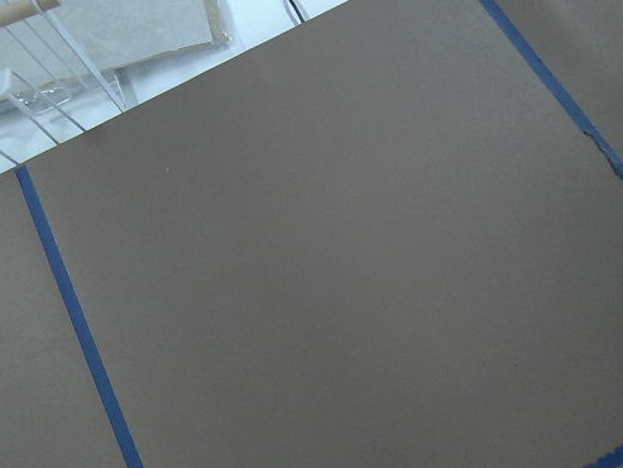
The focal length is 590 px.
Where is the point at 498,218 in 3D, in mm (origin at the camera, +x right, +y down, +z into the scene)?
(137, -12, 428)

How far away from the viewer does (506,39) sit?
1.561 ft

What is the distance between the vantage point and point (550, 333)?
397mm

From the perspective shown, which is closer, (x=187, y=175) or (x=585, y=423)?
(x=585, y=423)

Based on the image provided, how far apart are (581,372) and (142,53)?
0.50 meters

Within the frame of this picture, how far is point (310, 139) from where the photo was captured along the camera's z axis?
0.47 metres

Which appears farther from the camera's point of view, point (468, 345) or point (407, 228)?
point (407, 228)

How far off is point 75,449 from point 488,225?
0.33 metres

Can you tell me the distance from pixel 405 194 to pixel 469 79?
11.1 cm

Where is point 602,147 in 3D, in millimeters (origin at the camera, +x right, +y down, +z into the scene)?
(218, -65, 437)

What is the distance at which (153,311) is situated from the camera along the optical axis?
435 mm

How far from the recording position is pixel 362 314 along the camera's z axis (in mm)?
417

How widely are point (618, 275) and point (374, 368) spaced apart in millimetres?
183

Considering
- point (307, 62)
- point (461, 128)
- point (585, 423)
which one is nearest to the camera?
point (585, 423)

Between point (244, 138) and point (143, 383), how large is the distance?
202 mm

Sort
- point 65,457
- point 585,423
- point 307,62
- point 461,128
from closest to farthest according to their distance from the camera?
point 585,423 < point 65,457 < point 461,128 < point 307,62

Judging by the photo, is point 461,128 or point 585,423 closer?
point 585,423

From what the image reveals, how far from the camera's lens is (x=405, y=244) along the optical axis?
16.93 inches

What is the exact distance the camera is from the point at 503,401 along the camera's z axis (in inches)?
15.20

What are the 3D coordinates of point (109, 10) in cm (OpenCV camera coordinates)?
(-21.2, -23.4, 63.4)

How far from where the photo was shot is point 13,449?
0.41m

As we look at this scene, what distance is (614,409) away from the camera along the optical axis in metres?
0.38

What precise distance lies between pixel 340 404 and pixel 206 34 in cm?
40.4
